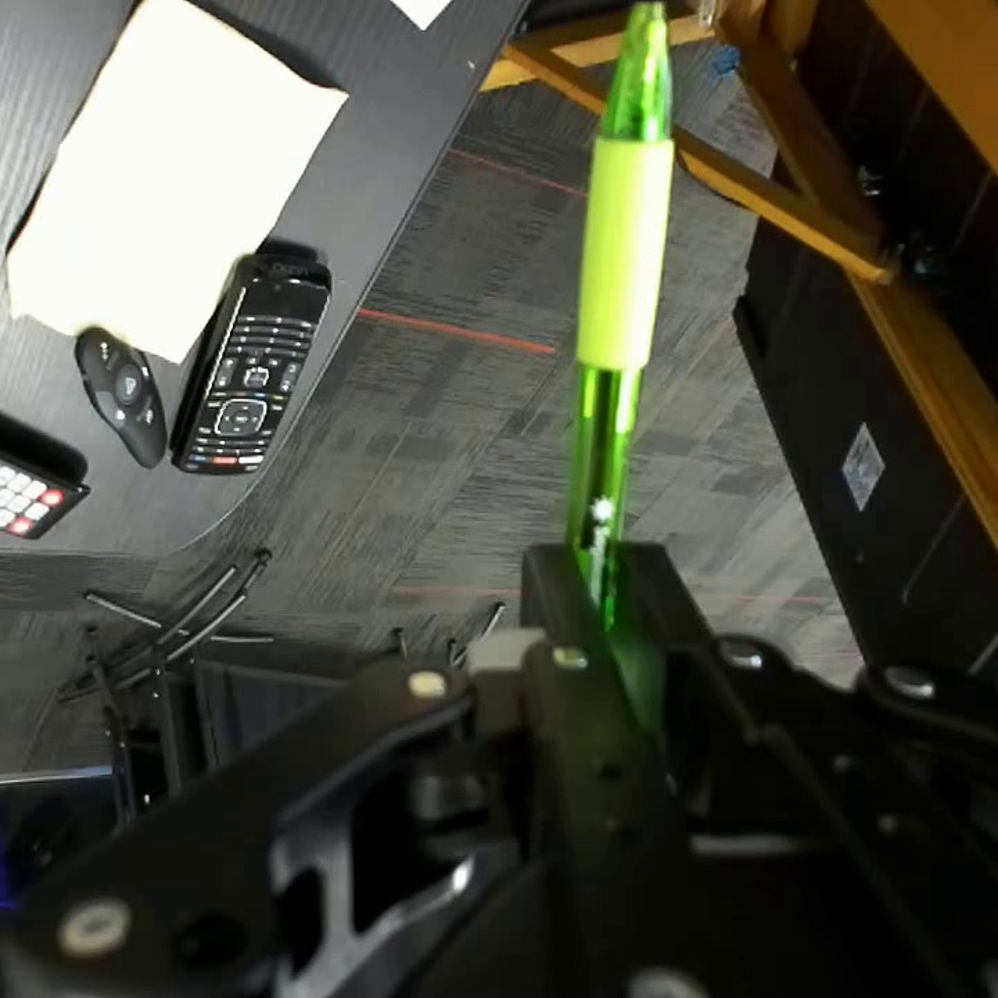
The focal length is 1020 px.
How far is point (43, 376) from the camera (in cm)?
52.5
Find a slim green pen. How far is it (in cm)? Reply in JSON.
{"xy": [629, 161], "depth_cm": 14.2}
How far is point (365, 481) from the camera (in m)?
2.30
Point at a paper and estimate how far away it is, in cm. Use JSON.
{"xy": [198, 129], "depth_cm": 45.5}
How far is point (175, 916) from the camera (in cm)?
8.5
